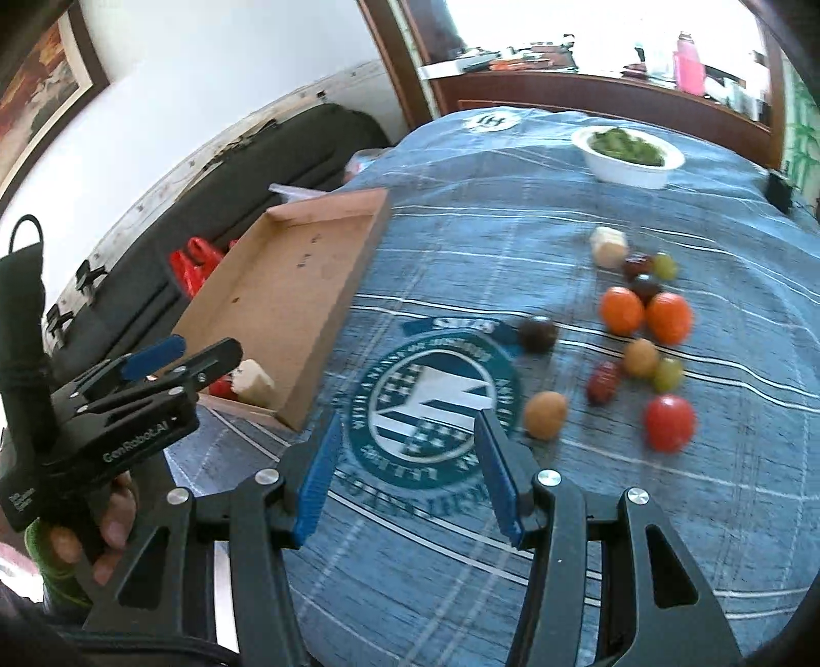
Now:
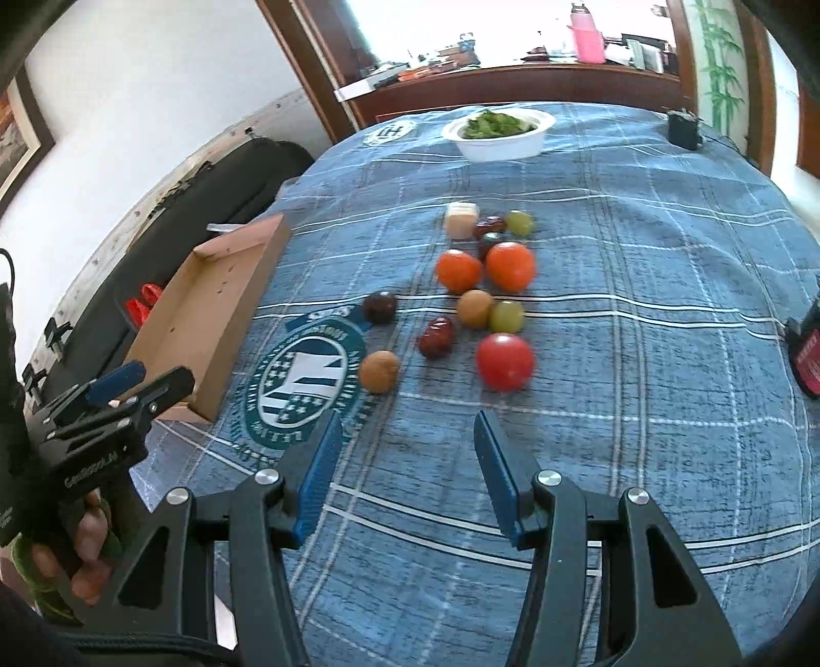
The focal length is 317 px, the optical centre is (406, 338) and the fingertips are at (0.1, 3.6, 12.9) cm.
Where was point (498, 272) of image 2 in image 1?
[661, 323]
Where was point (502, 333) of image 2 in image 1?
[666, 391]
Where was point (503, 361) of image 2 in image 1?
[671, 423]
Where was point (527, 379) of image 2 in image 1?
[683, 443]
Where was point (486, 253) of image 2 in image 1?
[649, 299]
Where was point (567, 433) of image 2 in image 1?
[703, 496]
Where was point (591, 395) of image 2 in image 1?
[721, 462]
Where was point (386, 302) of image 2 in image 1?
[547, 330]
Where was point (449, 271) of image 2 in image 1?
[617, 310]
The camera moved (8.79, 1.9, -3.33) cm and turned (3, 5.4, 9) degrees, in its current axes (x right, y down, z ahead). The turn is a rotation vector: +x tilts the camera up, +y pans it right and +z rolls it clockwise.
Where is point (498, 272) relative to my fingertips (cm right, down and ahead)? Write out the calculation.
In image 1: (661, 323)
Lens distortion: too large to triangulate
Estimated depth: about 20.8 cm
Right of the camera: about 6.3 cm
Down from the camera: about -4.6 cm
From the fingertips = (right, down, depth) - fingertips = (6.3, -4.6, 20.8) - (0.1, 3.6, 12.9) = (6.2, -8.2, 7.9) cm
Between the fingers? no
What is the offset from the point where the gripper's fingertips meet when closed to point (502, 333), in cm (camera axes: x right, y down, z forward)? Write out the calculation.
In image 1: (666, 391)
Lens distortion: too large to triangulate
Estimated depth: about 19.2 cm
Right of the camera: about 6.0 cm
Down from the camera: about -0.3 cm
From the fingertips = (right, down, depth) - fingertips = (6.0, -0.3, 19.2) - (0.1, 3.6, 12.9) = (5.9, -3.9, 6.3) cm
Between the fingers? no
